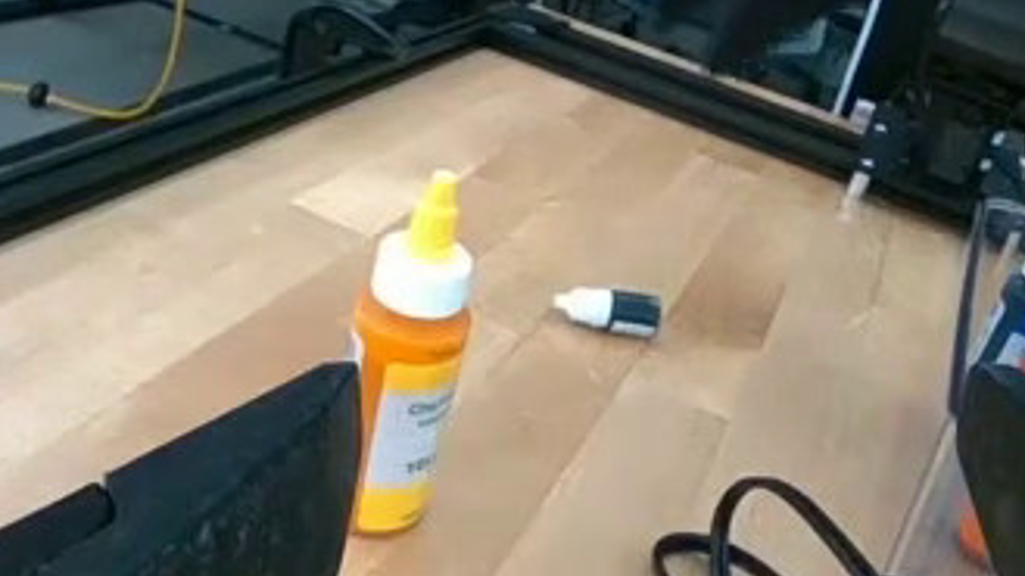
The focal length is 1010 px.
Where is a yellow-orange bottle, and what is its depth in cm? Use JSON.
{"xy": [415, 319], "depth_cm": 29.1}
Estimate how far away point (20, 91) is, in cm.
238.4
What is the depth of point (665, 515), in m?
0.375
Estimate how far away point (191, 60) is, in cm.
283.2
